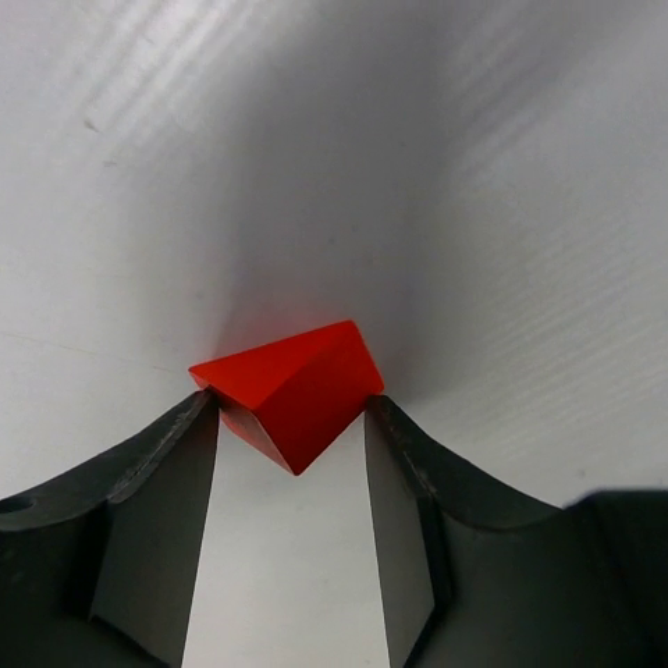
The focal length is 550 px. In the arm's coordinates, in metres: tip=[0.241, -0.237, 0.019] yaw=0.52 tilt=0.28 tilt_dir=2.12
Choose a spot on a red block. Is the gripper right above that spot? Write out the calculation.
Red block: pixel (291, 393)
Spot straight below the gripper: (292, 404)
Offset right in the picture: about 0.001 m
Offset up in the picture: about 0.016 m
Picture right, in the arm's axes = (cos(yaw), sin(yaw)) = (cos(0.52), sin(0.52)) = (0.868, 0.497)
Picture up, in the arm's axes = (-sin(yaw), cos(yaw)) = (-0.497, 0.868)
Move = offset right * picture right + offset up * picture up = 0.001 * (0.868, 0.497) + 0.016 * (-0.497, 0.868) = (-0.007, 0.014) m
Target = tip + move = (0.241, -0.237) + (-0.007, 0.014) = (0.234, -0.223) m
Distance to move = sqrt((-0.007)^2 + 0.014^2) = 0.016 m
Lined up (within 0.02 m)? 0.016 < 0.02, so yes
